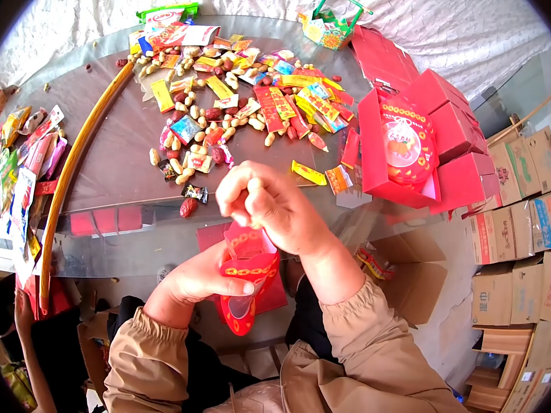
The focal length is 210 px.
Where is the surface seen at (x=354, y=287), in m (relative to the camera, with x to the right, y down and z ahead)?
(0.102, 0.105, 0.247)

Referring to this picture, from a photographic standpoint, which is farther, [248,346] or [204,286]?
[248,346]

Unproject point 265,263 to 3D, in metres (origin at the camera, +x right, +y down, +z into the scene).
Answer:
(-0.012, 0.066, 0.238)

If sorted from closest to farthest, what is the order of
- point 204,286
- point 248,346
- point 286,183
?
1. point 286,183
2. point 204,286
3. point 248,346

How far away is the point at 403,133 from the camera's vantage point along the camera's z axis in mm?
410

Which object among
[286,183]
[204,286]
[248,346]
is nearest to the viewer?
[286,183]

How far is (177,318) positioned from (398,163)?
52.3cm

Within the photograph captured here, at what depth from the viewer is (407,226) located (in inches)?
26.28

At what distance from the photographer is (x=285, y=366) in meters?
0.311

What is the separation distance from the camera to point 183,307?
0.816 feet

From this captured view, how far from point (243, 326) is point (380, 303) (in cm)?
20.8

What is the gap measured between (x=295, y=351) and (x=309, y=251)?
0.877 feet

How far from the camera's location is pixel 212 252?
10.30 inches

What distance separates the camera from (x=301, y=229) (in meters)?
0.201

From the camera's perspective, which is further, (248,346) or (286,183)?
(248,346)

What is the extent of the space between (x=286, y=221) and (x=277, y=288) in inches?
16.58

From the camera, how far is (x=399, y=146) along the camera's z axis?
16.57 inches

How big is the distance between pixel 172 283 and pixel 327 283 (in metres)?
0.200

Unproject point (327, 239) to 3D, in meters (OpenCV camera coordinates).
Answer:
(0.056, 0.035, 0.224)

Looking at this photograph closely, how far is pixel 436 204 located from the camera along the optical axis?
427 millimetres

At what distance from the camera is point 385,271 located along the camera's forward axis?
3.071ft

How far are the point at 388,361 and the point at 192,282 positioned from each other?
0.903 ft
